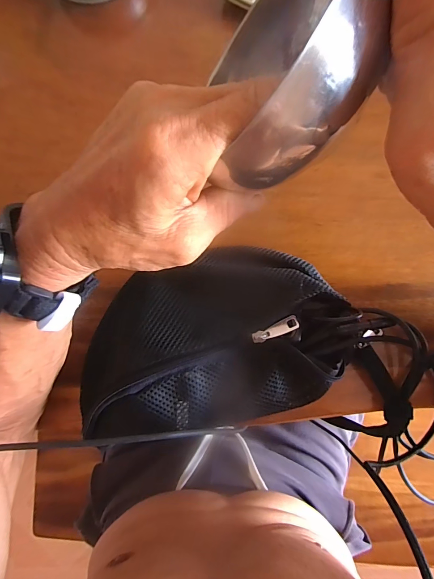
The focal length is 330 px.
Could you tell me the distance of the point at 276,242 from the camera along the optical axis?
0.338 meters

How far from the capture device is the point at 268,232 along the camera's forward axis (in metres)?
0.339

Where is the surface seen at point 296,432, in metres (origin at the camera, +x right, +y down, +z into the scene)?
(0.121, 0.216, 0.485)

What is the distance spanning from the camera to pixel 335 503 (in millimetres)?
415

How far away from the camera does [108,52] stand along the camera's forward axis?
37.1 centimetres

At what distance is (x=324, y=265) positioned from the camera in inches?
12.98

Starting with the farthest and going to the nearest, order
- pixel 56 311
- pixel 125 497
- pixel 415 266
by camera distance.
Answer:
pixel 125 497 → pixel 415 266 → pixel 56 311

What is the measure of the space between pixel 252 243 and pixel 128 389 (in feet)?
0.595

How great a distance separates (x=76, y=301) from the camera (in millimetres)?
196

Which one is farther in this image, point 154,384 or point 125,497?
point 125,497

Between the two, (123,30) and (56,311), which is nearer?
(56,311)

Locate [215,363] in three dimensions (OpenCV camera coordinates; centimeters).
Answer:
(-0.1, 6.6, 28.9)

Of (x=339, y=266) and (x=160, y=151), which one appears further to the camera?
(x=339, y=266)

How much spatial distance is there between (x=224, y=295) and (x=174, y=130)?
0.183 meters

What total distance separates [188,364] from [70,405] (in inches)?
6.66

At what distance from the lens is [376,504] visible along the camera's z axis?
1.781 feet

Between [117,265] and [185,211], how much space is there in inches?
1.80

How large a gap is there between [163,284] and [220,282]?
0.054 m

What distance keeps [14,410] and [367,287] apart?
0.338 metres

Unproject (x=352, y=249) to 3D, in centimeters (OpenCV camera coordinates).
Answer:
(13.7, -4.0, 32.8)

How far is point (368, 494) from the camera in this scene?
21.70 inches

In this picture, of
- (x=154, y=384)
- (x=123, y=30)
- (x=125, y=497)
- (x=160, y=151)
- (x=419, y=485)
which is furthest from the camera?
(x=419, y=485)

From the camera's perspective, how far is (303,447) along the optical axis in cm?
47.6
